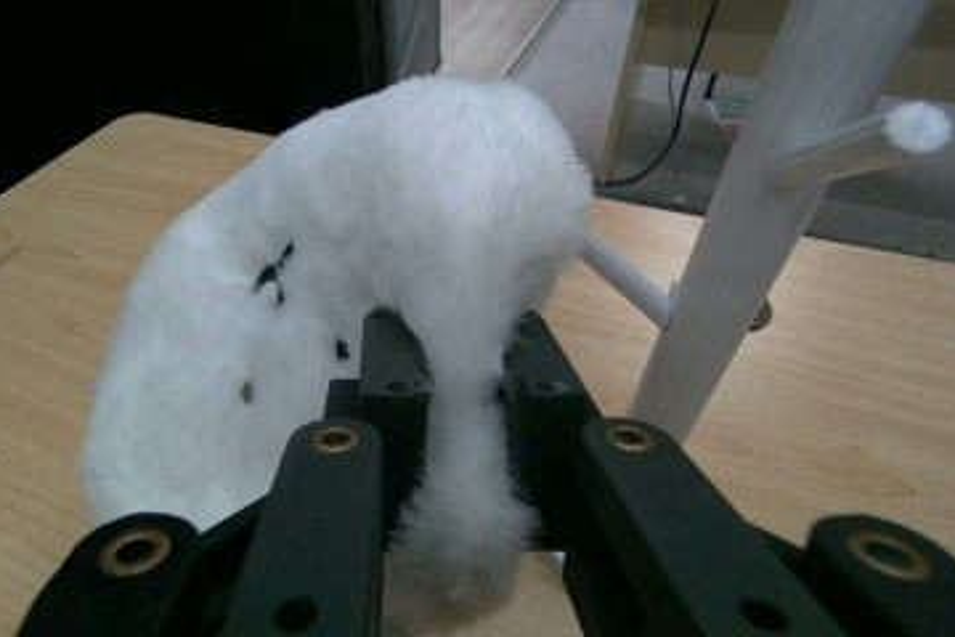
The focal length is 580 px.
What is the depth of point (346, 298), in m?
0.11
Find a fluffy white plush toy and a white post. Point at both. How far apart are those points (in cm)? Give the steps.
Fluffy white plush toy: at (409, 205), depth ≈ 9.6 cm
White post: at (842, 41), depth ≈ 10.1 cm
Difference across the image ≈ 8.3 cm
Depth difference = 10.1 - 9.6 = 0.5 cm
Distance = sqrt(difference across the image^2 + depth difference^2) = sqrt(8.3^2 + 0.5^2) = 8.3 cm
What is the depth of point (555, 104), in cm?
177.1
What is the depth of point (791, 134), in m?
0.11
